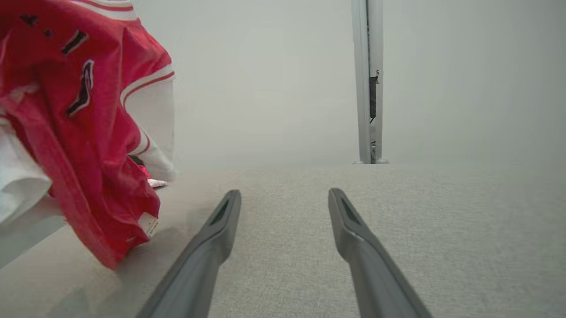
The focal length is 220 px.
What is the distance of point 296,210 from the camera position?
1.021 ft

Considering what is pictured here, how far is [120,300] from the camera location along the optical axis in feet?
0.78

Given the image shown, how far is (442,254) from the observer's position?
0.21 metres

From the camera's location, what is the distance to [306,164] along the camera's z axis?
775 millimetres

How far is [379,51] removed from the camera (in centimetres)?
56.1

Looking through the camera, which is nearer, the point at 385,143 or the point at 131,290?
the point at 131,290

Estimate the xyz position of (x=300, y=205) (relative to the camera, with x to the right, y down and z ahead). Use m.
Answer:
(0.025, 0.043, 0.320)

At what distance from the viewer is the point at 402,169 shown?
0.37m

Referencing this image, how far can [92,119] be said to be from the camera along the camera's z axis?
170 millimetres

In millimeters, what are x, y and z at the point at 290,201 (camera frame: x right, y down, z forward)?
(12, 39, 334)

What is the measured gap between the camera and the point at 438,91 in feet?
1.82

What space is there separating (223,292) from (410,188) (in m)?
0.28

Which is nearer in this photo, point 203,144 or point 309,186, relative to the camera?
point 309,186

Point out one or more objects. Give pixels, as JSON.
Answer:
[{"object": "small white hem tag", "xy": [147, 225]}]

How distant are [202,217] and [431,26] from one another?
2.154 feet

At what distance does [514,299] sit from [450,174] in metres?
0.21

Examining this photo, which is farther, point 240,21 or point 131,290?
point 240,21

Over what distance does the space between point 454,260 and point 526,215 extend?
116 mm
